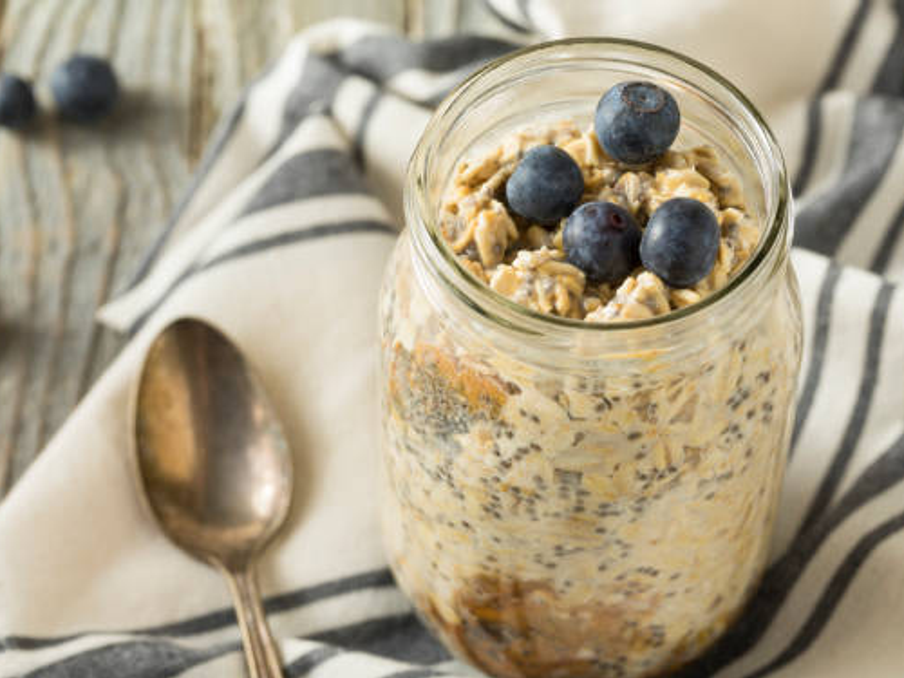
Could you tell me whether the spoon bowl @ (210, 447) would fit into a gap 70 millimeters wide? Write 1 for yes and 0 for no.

1

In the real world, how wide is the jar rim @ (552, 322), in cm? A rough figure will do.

8 centimeters

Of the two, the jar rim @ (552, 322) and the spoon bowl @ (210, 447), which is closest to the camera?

the jar rim

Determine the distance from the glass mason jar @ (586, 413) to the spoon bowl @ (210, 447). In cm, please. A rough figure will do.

16 centimeters

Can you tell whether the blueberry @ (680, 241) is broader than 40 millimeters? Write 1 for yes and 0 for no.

0

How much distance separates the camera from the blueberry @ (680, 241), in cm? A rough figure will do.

42 centimeters

